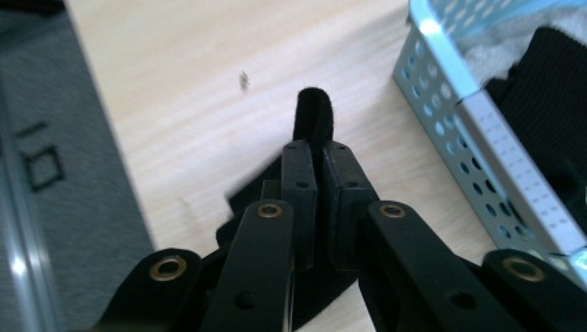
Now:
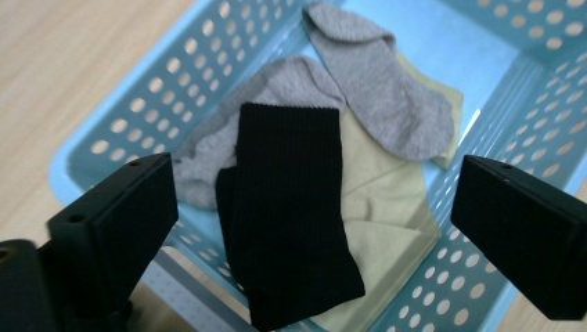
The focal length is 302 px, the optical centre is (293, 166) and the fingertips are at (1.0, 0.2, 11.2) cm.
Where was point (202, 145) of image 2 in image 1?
[477, 51]
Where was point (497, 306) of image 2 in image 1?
out of view
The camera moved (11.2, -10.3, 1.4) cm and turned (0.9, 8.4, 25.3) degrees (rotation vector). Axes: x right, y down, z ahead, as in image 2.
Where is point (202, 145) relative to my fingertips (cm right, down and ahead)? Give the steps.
In image 1: (477, 51)
Lens distortion: small
With the camera's turn undone = (477, 51) rotated by (-0.9, -8.4, -25.3) degrees = (362, 9)
Disparity in x = 362 - 202 = 160 px
Pixels from centre = 362 - 293 = 69 px
Depth = (focal length · move right - pixels from centre · move ahead) / disparity = (302 · 11.2 - 69 · 1.4) / 160 = (3382.4 - 96.6) / 160 = 3285.8 / 160 = 20.5 cm
Right of the camera = (x - centre x) · depth / focal length = (202 - 293) · 20.5 / 302 = -6.2 cm
Down from the camera = (y - centre y) · depth / focal length = (145 - 166) · 20.5 / 302 = -1.4 cm
Offset = (right, down, depth) - fingertips = (-6.2, -1.4, 20.5) - (1.0, 0.2, 11.2) = (-7.2, -1.6, 9.3) cm
Between the fingers? no
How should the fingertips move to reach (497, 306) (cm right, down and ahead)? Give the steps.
In image 1: out of view, so can't triangulate
Depth ≈ 13.1 cm
Right of the camera ≈ 9.0 cm
Down from the camera ≈ 6.2 cm
Offset = (right, down, depth) - fingertips = (9.0, 6.2, 13.1) - (1.0, 0.2, 11.2) = (8.0, 6.0, 1.9) cm
Between the fingers? no
